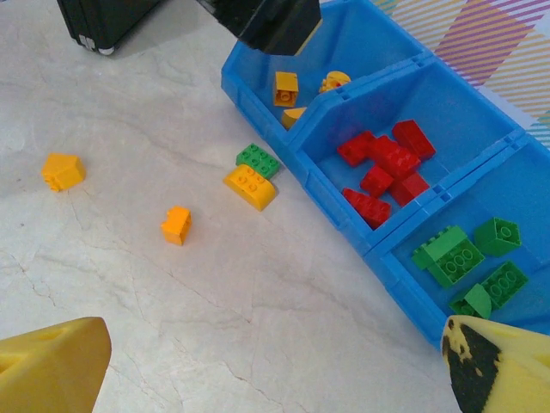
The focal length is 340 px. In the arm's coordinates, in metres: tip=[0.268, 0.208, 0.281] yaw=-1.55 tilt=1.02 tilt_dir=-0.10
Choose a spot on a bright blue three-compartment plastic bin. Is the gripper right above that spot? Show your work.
Bright blue three-compartment plastic bin: pixel (487, 171)
Spot straight below the gripper: (221, 391)
Offset right in the picture ≈ 0.258 m
Offset up in the picture ≈ 0.200 m
Picture right, in the arm's axes = (cos(yaw), sin(yaw)) = (cos(-1.55), sin(-1.55)) = (0.021, -1.000)
Picture up, in the arm's axes = (-sin(yaw), cos(yaw)) = (1.000, 0.021)
Move = offset right × picture right + offset up × picture up = 0.258 × (0.021, -1.000) + 0.200 × (1.000, 0.021) = (0.205, -0.254) m
Goal = tip + move = (0.268, 0.208) + (0.205, -0.254) = (0.473, -0.046) m
Distance to move = √(0.205² + (-0.254)²) = 0.326 m
Lined up (within 0.02 m)? 0.326 ≥ 0.02, so no
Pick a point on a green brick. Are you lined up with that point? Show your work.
Green brick: pixel (253, 157)
Spot straight below the gripper: (221, 391)
Offset right in the picture ≈ 0.020 m
Offset up in the picture ≈ 0.265 m
Picture right, in the arm's axes = (cos(yaw), sin(yaw)) = (cos(-1.55), sin(-1.55)) = (0.021, -1.000)
Picture up, in the arm's axes = (-sin(yaw), cos(yaw)) = (1.000, 0.021)
Move = offset right × picture right + offset up × picture up = 0.020 × (0.021, -1.000) + 0.265 × (1.000, 0.021) = (0.265, -0.014) m
Goal = tip + move = (0.268, 0.208) + (0.265, -0.014) = (0.533, 0.194) m
Distance to move = √(0.265² + (-0.014)²) = 0.265 m
Lined up (within 0.02 m)? 0.265 ≥ 0.02, so no
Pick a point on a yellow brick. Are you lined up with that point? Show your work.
Yellow brick: pixel (249, 184)
Spot straight below the gripper: (221, 391)
Offset right in the picture ≈ 0.017 m
Offset up in the picture ≈ 0.222 m
Picture right, in the arm's axes = (cos(yaw), sin(yaw)) = (cos(-1.55), sin(-1.55)) = (0.021, -1.000)
Picture up, in the arm's axes = (-sin(yaw), cos(yaw)) = (1.000, 0.021)
Move = offset right × picture right + offset up × picture up = 0.017 × (0.021, -1.000) + 0.222 × (1.000, 0.021) = (0.222, -0.012) m
Goal = tip + move = (0.268, 0.208) + (0.222, -0.012) = (0.490, 0.196) m
Distance to move = √(0.222² + (-0.012)²) = 0.222 m
Lined up (within 0.02 m)? 0.222 ≥ 0.02, so no
